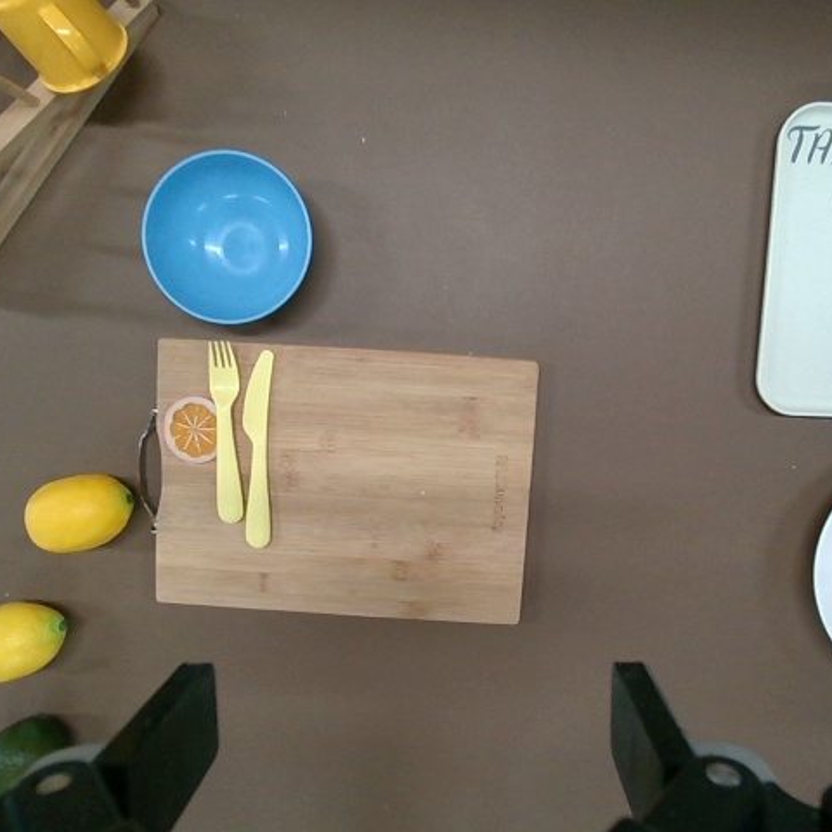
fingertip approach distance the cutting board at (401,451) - 16.7 in.
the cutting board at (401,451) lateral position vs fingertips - Left: 1.6 in.
